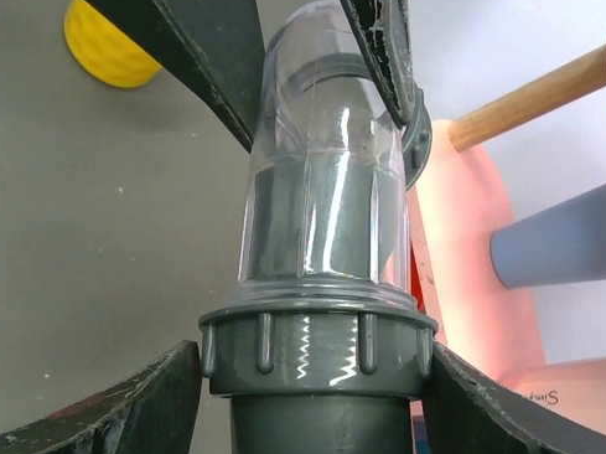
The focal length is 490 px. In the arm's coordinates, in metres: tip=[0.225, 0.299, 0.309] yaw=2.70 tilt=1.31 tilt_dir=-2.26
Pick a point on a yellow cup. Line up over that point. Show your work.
Yellow cup: at (104, 51)
Spot straight below the gripper: (311, 350)
Offset right in the image ≈ -0.010 m
Offset up in the image ≈ 0.284 m
Image right, in the arm's axes = (cos(yaw), sin(yaw)) = (cos(2.70), sin(2.70)) = (-0.904, 0.427)
Image up, in the arm's axes = (-sin(yaw), cos(yaw)) = (-0.427, -0.904)
Move = offset right × image right + offset up × image up = -0.010 × (-0.904, 0.427) + 0.284 × (-0.427, -0.904) = (-0.112, -0.261) m
Goal = tip + move = (0.225, 0.299) + (-0.112, -0.261) = (0.113, 0.038) m
Distance to move = √((-0.112)² + (-0.261)²) = 0.284 m
Lined up to begin with (within 0.02 m)? 0.284 ≥ 0.02, so no
